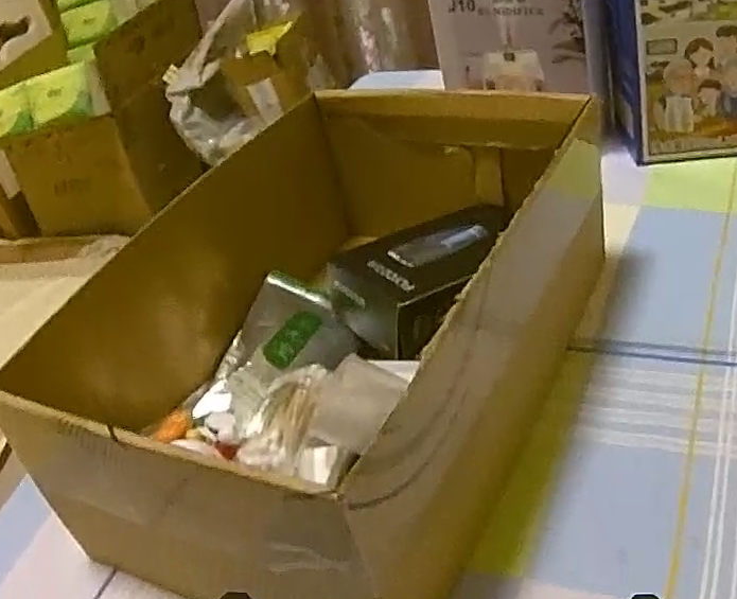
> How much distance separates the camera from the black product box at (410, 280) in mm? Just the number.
472
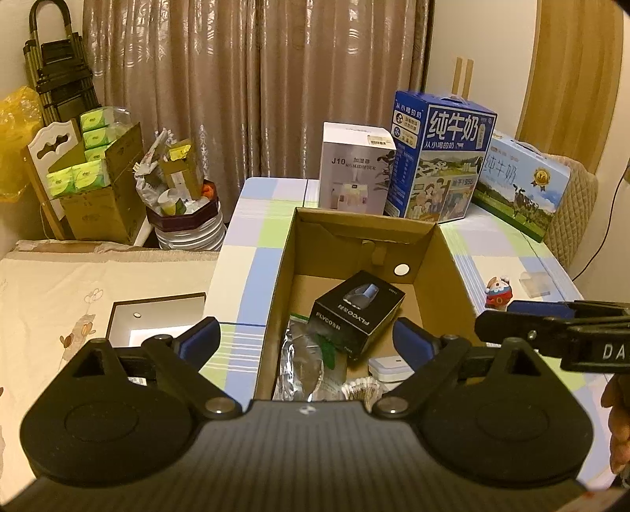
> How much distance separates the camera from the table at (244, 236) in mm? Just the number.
562
